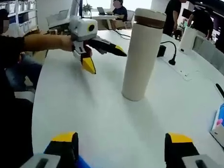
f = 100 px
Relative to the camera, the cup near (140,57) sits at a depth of 20 cm.
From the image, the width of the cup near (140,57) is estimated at 6 cm.
